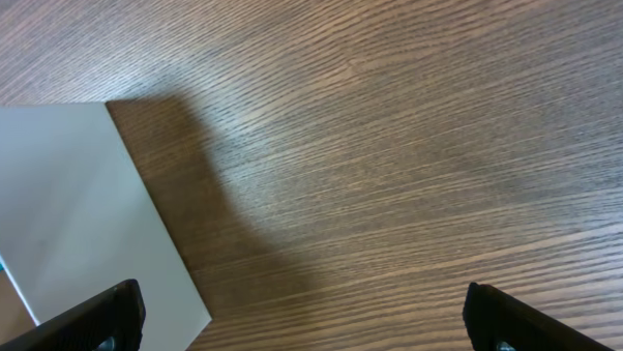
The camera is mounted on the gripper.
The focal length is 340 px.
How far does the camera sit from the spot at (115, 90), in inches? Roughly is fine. ~9 in
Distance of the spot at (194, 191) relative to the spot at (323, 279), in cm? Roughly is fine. ~11 cm
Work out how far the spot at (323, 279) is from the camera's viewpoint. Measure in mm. ~230 mm
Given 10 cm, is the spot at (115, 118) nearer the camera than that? No
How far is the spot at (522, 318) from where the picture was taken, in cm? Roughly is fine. ~7 cm
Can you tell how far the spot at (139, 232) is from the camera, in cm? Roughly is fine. ~23 cm
